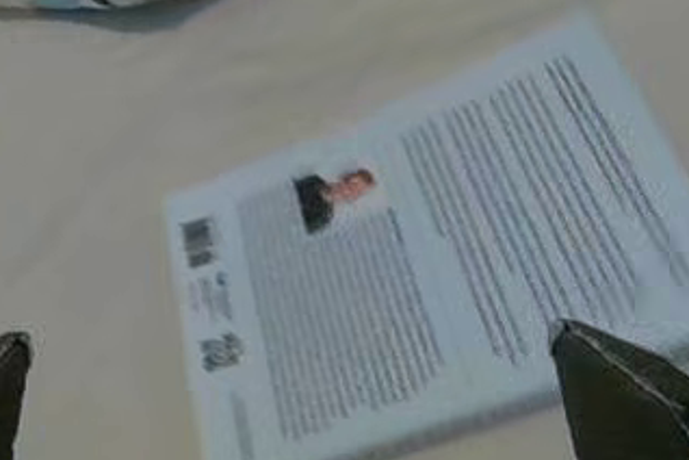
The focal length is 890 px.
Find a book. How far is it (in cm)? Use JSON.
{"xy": [447, 261], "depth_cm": 34.0}
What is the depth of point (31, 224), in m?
0.495
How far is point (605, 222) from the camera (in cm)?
32.1
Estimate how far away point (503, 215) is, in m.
0.340
